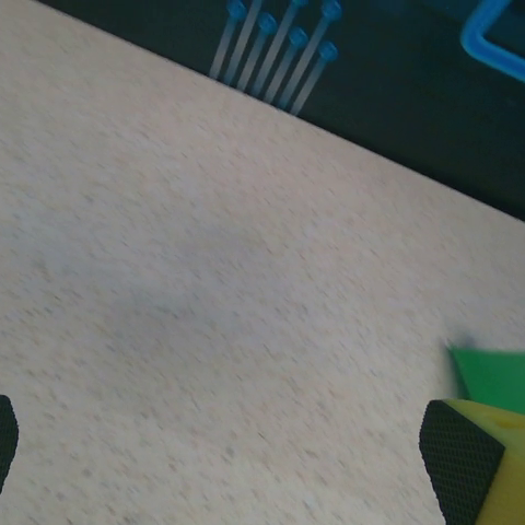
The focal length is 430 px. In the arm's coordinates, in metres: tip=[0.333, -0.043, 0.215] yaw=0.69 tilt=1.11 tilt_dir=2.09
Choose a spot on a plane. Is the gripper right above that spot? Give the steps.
Plane: pixel (497, 381)
Where the gripper would land: (106, 502)
Gap right in the image ≈ 0.309 m
Gap up in the image ≈ 0.101 m
Image right, in the arm's axes = (cos(yaw), sin(yaw)) = (cos(0.69), sin(0.69)) = (0.771, 0.637)
Image up, in the arm's axes = (-sin(yaw), cos(yaw)) = (-0.637, 0.771)
Move = gap right * image right + gap up * image up = 0.309 * (0.771, 0.637) + 0.101 * (-0.637, 0.771) = (0.174, 0.275) m
Target = tip + move = (0.333, -0.043) + (0.174, 0.275) = (0.507, 0.232) m
Length of the move = sqrt(0.174^2 + 0.275^2) = 0.325 m
Lined up (within 0.02 m)? 0.325 >= 0.02, so no
